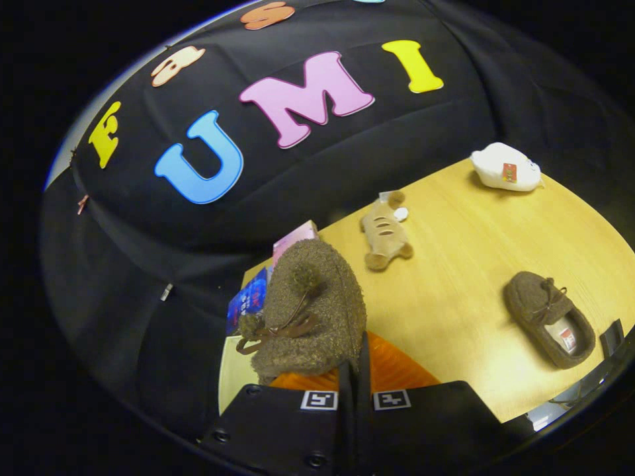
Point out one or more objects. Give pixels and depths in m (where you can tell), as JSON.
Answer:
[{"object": "tan plush toy", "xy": [385, 231], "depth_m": 0.491}, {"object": "fuzzy brown shoe", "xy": [311, 311]}, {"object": "orange panel", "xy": [399, 373], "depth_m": 0.077}, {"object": "white plush toy", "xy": [506, 168], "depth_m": 0.323}, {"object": "wooden table", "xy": [458, 290], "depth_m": 0.335}]

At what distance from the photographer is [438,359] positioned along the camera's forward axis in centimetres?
26.6

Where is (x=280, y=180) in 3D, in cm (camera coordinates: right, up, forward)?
(-13.2, 22.5, 72.3)

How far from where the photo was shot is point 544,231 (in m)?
0.263

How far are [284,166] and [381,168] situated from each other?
336 mm

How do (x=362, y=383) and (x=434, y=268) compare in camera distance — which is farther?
(x=434, y=268)

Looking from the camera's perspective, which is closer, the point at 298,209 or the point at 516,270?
the point at 516,270

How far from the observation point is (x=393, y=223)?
501 millimetres

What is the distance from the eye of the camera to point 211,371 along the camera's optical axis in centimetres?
71.7

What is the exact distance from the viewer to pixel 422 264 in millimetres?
435

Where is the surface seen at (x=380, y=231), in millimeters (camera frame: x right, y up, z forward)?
(149, 20, 500)

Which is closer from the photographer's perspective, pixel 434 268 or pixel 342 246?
pixel 434 268

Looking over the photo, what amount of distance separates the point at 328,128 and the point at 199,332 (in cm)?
111.6

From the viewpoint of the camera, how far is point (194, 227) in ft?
2.678

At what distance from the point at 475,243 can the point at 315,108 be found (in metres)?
0.630

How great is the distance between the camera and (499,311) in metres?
0.251

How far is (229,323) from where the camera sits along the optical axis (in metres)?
0.663

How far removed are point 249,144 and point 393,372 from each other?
742 mm
